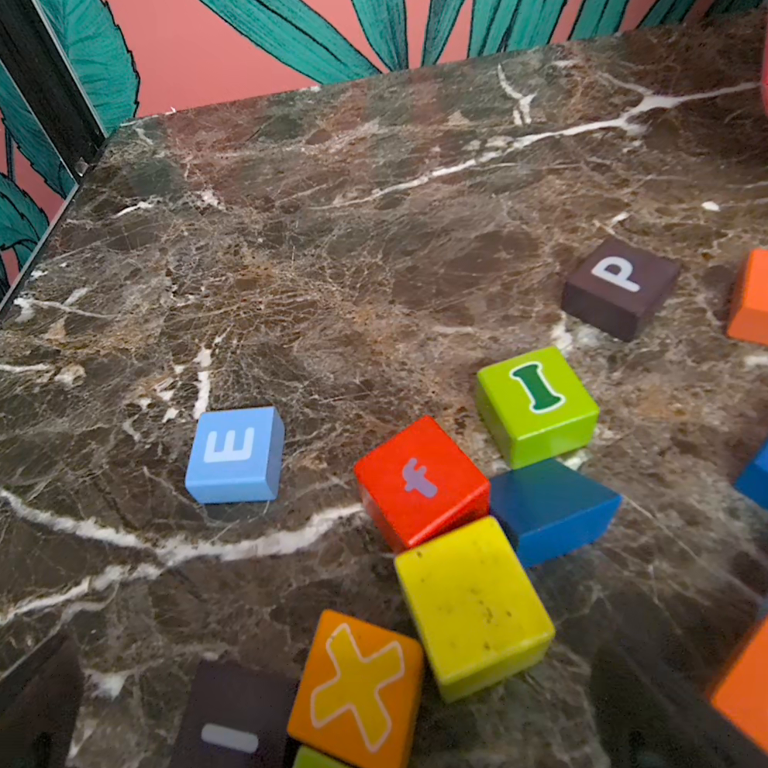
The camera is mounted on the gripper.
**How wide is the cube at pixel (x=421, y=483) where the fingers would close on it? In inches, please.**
1.2 in

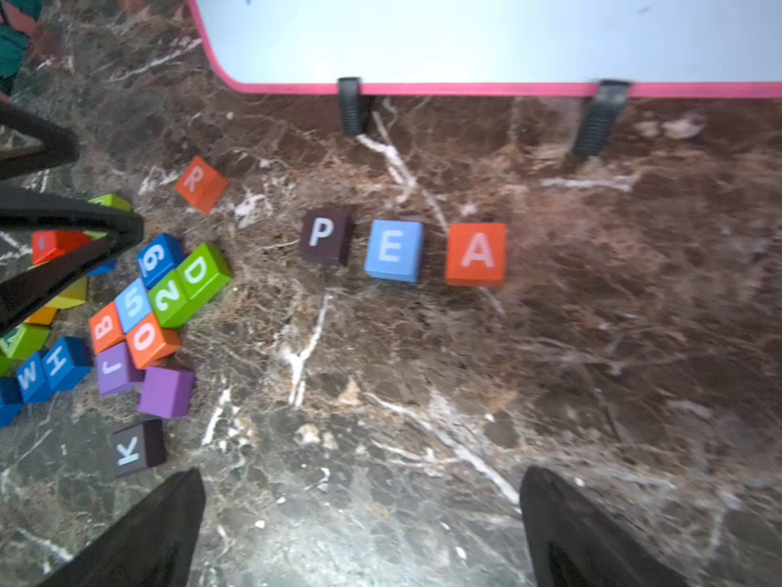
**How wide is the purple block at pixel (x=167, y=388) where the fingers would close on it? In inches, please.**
1.3 in

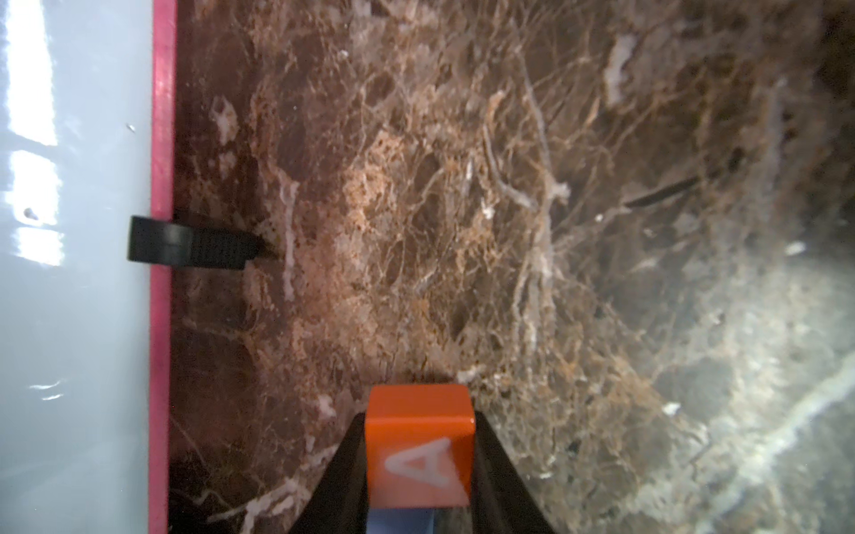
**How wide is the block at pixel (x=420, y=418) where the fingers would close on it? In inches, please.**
1.2 in

